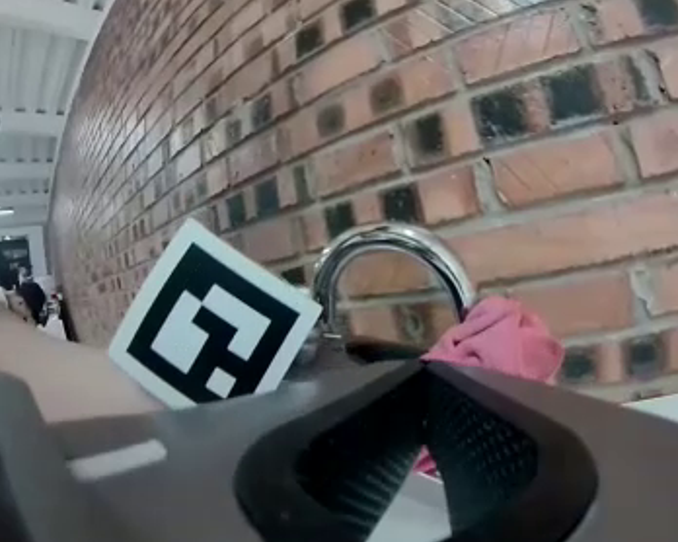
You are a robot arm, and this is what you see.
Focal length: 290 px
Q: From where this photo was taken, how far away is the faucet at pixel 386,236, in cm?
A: About 21 centimetres.
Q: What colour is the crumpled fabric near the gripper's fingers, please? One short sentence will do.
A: The crumpled fabric is pink.
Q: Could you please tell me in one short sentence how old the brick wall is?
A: I'm sorry, but I can't tell the wall's age from a photo.
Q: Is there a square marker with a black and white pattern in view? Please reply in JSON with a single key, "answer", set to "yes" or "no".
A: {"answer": "yes"}
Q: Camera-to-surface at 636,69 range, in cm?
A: Close to 12 centimetres.
